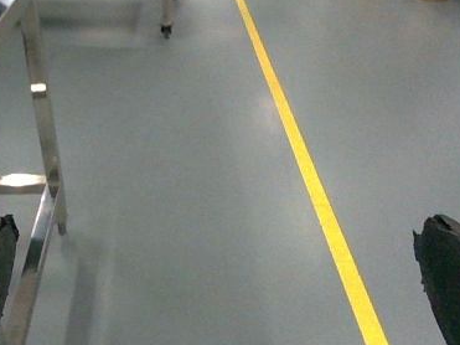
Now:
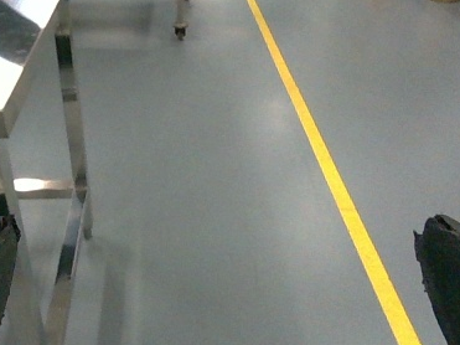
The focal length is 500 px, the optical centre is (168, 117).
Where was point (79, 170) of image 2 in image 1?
[52, 166]
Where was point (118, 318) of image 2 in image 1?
[88, 312]
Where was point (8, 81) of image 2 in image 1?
out of view
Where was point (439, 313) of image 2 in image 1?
on the gripper
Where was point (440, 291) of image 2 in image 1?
on the gripper
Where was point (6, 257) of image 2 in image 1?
on the gripper
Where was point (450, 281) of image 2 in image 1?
on the gripper
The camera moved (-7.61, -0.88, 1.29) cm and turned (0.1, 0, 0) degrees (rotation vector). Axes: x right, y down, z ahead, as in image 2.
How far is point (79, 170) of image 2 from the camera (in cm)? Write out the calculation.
In image 1: (52, 166)
Lens distortion: small
Without the rotation = (52, 166) rotated by (-0.1, 0, 0) degrees = (52, 167)
Shift in x = 52 − 79 = -27 px
Pixels from centre = 52 − 168 = -116 px
Depth = (focal length × move right − pixels from centre × move ahead) / shift = (500 × (-7.61) − (-116) × 1.29) / (-27) = (-3805 − (-149.64)) / (-27) = -3655.36 / (-27) = 135.4 cm
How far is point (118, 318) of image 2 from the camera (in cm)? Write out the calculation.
In image 1: (88, 312)
Lens distortion: small
Without the rotation = (88, 312) rotated by (-0.1, 0, 0) degrees = (88, 313)
Shift in x = 88 − 118 = -30 px
Pixels from centre = 88 − 168 = -80 px
Depth = (focal length × move right − pixels from centre × move ahead) / shift = (500 × (-7.61) − (-80) × 1.29) / (-30) = (-3805 − (-103.2)) / (-30) = -3701.8 / (-30) = 123.4 cm
